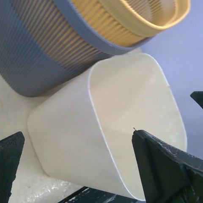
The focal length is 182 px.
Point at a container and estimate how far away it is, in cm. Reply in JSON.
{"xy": [77, 127], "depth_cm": 24.9}
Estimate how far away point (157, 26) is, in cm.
19.2
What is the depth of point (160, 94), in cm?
36.4
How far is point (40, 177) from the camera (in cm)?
41.9
